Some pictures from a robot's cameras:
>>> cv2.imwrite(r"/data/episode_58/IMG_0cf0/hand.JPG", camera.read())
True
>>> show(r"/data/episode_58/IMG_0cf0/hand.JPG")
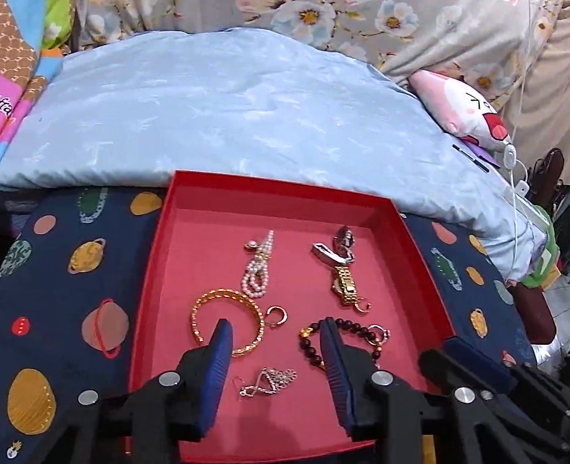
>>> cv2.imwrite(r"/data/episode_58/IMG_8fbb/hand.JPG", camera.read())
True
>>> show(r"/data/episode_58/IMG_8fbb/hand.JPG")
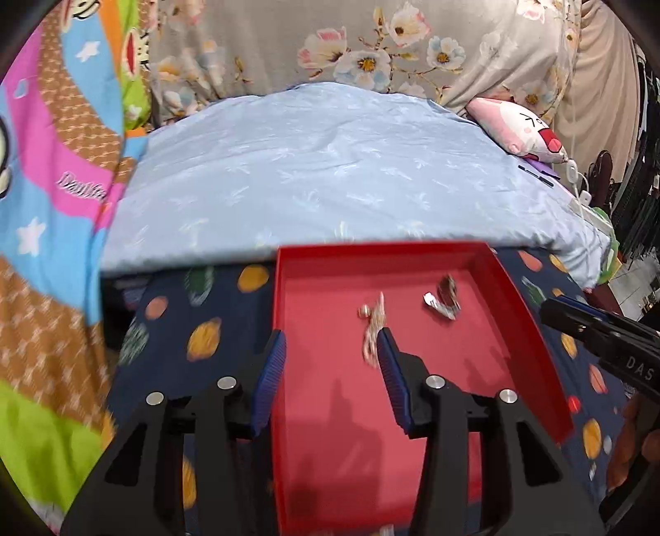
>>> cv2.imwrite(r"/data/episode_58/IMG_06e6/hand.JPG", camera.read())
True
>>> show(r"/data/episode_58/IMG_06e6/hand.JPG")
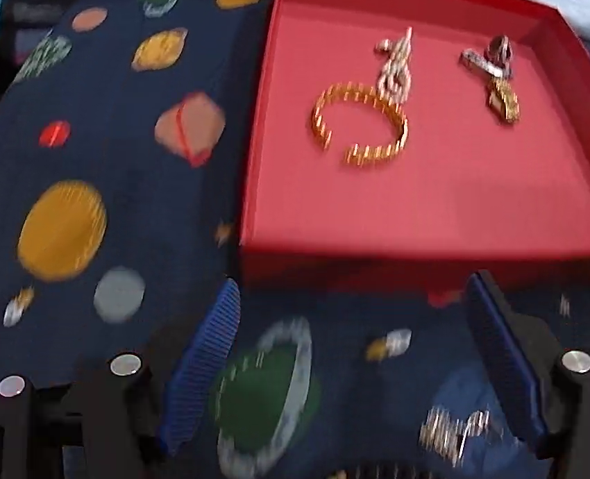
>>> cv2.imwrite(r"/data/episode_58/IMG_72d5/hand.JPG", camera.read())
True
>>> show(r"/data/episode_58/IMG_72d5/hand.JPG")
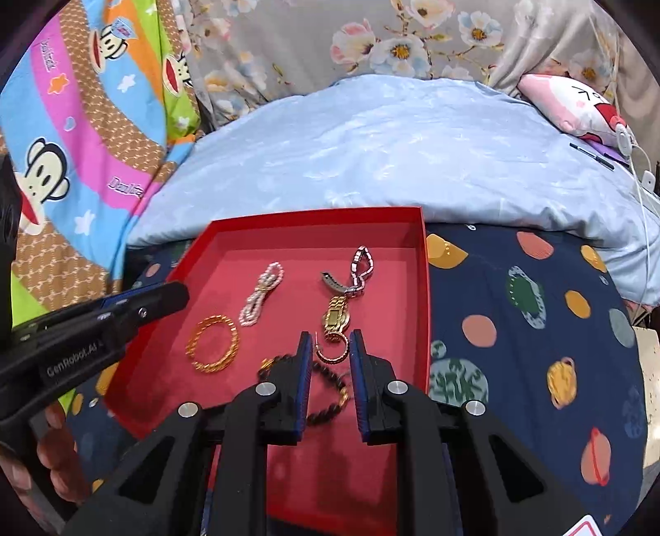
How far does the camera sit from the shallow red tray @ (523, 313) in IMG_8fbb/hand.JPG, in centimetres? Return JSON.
{"estimate_cm": 19.8}
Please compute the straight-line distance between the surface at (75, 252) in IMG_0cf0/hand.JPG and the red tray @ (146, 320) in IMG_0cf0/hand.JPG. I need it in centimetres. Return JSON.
{"estimate_cm": 12.8}
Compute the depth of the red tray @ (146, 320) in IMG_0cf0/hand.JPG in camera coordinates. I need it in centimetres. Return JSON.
{"estimate_cm": 16.4}
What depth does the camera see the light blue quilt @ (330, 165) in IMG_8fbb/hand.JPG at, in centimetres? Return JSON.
{"estimate_cm": 39.8}
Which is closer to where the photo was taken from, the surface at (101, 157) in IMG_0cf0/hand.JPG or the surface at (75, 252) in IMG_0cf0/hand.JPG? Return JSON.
{"estimate": "surface at (75, 252) in IMG_0cf0/hand.JPG"}
